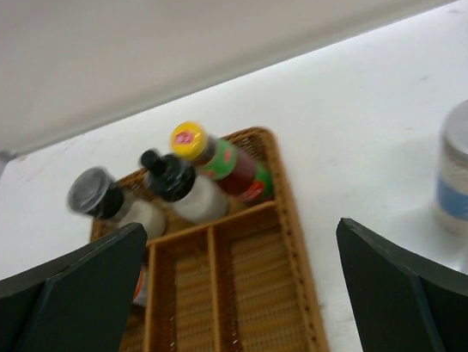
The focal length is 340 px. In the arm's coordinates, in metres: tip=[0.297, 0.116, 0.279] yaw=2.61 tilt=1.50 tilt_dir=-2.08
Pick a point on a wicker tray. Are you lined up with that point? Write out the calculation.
Wicker tray: pixel (229, 318)
Spot straight below the gripper: (349, 338)
Gap right in the picture ≈ -0.121 m
Gap up in the picture ≈ 0.025 m
Picture right, in the arm's axes = (cos(yaw), sin(yaw)) = (cos(2.61), sin(2.61)) = (-0.862, 0.507)
Picture up, in the arm's axes = (-sin(yaw), cos(yaw)) = (-0.507, -0.862)
Move = gap right * picture right + gap up * picture up = -0.121 * (-0.862, 0.507) + 0.025 * (-0.507, -0.862) = (0.092, -0.083) m
Goal = tip + move = (0.297, 0.116) + (0.092, -0.083) = (0.389, 0.033) m
Length of the move = sqrt(0.092^2 + (-0.083)^2) = 0.124 m
Lined up (within 0.02 m)? 0.124 >= 0.02, so no
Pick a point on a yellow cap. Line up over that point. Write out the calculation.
Yellow cap: pixel (190, 138)
Spot straight below the gripper: (349, 338)
Gap right in the picture ≈ -0.077 m
Gap up in the picture ≈ 0.135 m
Picture right, in the arm's axes = (cos(yaw), sin(yaw)) = (cos(2.61), sin(2.61)) = (-0.862, 0.507)
Picture up, in the arm's axes = (-sin(yaw), cos(yaw)) = (-0.507, -0.862)
Move = gap right * picture right + gap up * picture up = -0.077 * (-0.862, 0.507) + 0.135 * (-0.507, -0.862) = (-0.002, -0.155) m
Goal = tip + move = (0.297, 0.116) + (-0.002, -0.155) = (0.295, -0.039) m
Length of the move = sqrt((-0.002)^2 + (-0.155)^2) = 0.155 m
Lined up before moving (within 0.02 m)? 0.155 >= 0.02, so no
